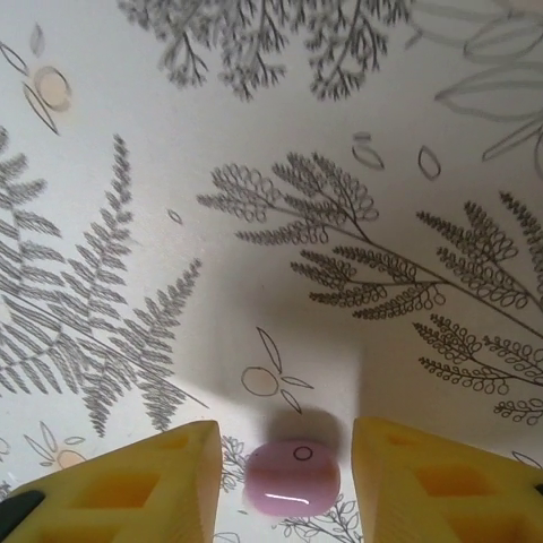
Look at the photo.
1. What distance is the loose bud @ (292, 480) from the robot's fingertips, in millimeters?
approx 9 millimeters
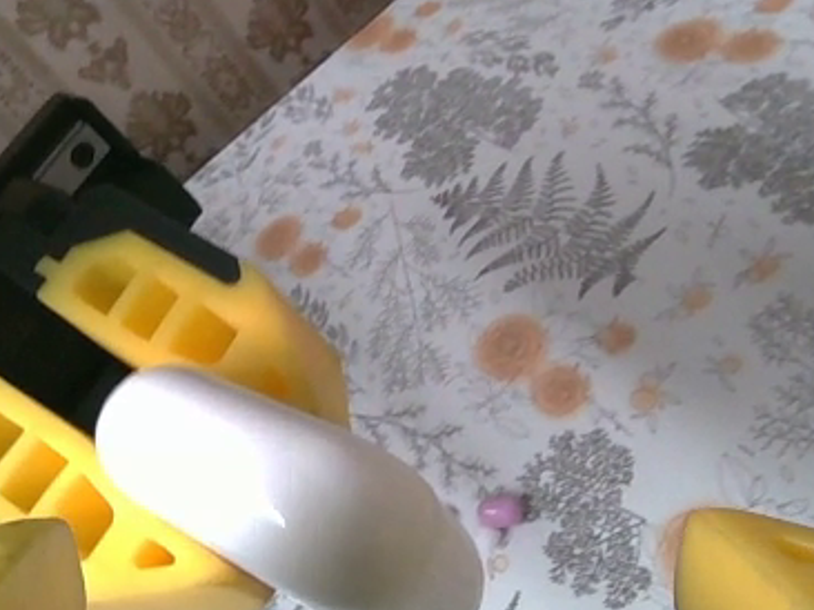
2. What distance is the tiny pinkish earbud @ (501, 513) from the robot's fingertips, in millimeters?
approx 330 millimeters
